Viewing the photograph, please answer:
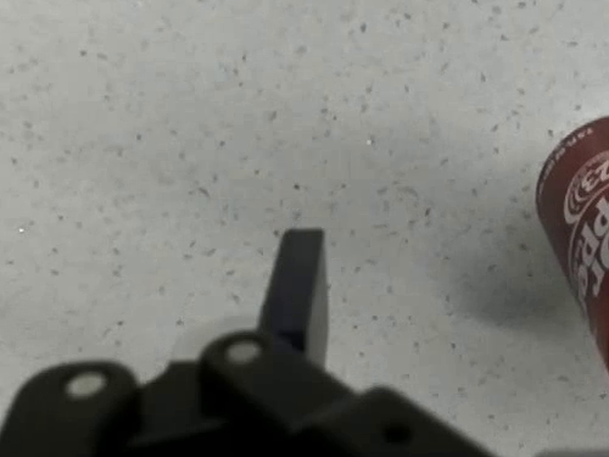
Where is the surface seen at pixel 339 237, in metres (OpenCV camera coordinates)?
(0.013, 0.003, 0.318)

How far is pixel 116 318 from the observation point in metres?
0.34

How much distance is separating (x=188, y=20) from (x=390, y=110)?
0.07 meters

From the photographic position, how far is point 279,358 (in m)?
0.11

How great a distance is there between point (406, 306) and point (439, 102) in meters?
0.08

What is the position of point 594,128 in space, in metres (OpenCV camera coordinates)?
(0.095, -0.033, 0.283)

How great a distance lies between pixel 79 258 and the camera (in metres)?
0.33

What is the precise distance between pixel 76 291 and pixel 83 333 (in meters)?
0.02

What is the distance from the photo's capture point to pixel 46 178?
31.2cm

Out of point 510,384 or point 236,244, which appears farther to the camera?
point 510,384

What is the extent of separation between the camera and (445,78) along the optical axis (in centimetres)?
29.0

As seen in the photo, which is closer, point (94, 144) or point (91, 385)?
point (91, 385)

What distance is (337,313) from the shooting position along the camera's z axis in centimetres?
33.2

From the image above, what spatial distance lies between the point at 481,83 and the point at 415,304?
88mm

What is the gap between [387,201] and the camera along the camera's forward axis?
312 millimetres

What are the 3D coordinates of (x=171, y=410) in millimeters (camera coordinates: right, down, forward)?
(-16, 22, 114)

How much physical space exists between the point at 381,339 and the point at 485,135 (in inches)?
3.50

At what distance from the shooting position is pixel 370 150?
0.30 metres

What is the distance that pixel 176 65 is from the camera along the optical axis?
0.29m

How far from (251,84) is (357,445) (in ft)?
0.71

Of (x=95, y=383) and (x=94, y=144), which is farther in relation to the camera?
(x=94, y=144)

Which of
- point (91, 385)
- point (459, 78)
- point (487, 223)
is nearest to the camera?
point (91, 385)

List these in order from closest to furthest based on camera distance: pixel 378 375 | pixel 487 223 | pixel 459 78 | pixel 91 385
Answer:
pixel 91 385 → pixel 459 78 → pixel 487 223 → pixel 378 375
